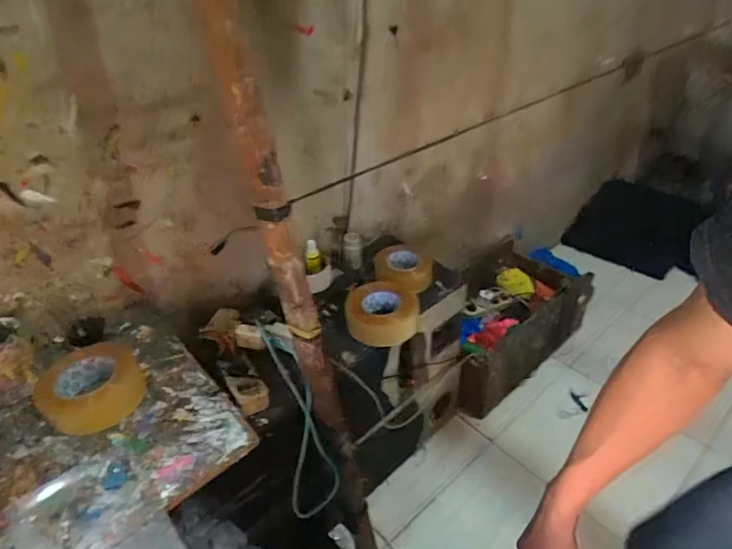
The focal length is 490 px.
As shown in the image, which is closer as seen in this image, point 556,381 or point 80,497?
point 80,497

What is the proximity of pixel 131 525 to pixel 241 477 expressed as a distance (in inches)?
13.28

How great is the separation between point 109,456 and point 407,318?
1.812ft

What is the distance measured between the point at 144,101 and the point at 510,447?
1.165 metres

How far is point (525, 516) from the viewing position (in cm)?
118.3

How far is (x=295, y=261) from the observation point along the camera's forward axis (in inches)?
27.60

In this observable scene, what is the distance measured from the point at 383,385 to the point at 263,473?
0.295 meters

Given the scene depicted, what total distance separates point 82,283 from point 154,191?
190 millimetres

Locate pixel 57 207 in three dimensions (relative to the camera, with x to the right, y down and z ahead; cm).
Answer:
(-46.3, -10.1, 73.4)

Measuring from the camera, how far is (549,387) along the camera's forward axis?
4.583ft

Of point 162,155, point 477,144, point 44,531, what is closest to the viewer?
point 44,531

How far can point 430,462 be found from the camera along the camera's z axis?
1.245m

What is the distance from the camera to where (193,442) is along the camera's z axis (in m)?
0.639

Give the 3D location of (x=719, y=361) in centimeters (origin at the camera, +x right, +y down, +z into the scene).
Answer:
(29.4, 7.2, 40.6)

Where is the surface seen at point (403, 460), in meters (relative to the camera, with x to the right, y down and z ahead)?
(0.094, 0.467, 1.228)

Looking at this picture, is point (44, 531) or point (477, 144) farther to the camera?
point (477, 144)

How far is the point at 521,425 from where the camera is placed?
1.339m

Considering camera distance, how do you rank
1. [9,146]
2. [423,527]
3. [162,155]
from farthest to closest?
[423,527] > [162,155] > [9,146]

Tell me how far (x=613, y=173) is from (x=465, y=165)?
73.7cm

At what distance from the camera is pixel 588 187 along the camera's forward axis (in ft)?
5.680

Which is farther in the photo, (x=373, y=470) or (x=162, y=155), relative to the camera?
(x=373, y=470)

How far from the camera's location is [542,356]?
144.1 cm

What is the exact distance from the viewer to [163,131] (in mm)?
759
